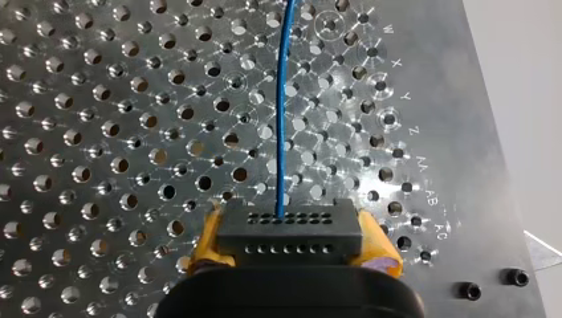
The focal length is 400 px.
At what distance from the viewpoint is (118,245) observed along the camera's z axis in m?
0.212

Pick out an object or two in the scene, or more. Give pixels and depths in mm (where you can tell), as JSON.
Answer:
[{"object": "black connector", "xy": [289, 229], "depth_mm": 110}, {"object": "blue cable", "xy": [282, 119]}]

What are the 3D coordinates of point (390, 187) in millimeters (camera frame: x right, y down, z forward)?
(61, 10, 227)

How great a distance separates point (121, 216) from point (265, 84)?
0.347ft

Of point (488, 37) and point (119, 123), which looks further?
point (488, 37)

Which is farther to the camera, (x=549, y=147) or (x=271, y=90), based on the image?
(x=549, y=147)

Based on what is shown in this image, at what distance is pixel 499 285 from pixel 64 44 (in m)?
0.276

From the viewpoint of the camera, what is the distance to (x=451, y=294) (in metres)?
0.227

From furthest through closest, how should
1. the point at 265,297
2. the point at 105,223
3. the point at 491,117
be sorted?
1. the point at 491,117
2. the point at 105,223
3. the point at 265,297

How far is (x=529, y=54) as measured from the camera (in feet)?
0.807

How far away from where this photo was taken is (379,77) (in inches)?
9.04

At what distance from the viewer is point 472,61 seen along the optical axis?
235 millimetres

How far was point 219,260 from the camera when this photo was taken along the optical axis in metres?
0.108

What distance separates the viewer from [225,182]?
0.218 m

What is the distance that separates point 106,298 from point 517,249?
9.08 inches

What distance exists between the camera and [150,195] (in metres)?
0.214

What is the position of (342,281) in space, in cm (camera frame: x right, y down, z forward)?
(1.2, 2.2, 8.0)

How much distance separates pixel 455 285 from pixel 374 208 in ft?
0.209
